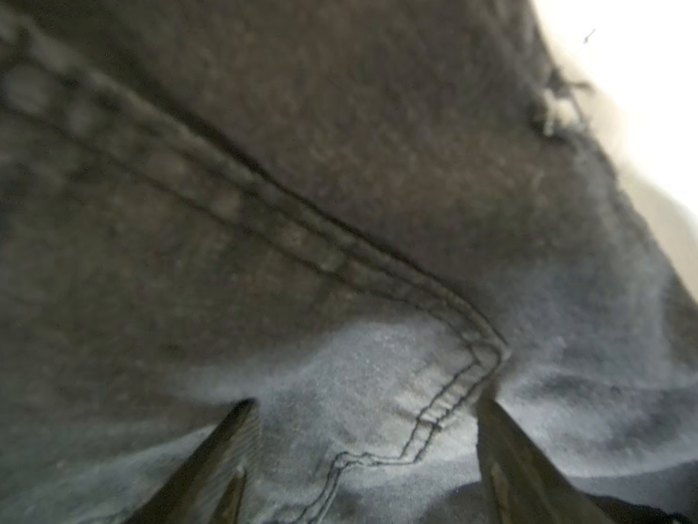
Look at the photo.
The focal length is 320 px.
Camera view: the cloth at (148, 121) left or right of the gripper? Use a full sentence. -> In the photo, the cloth is found to the left of the gripper.
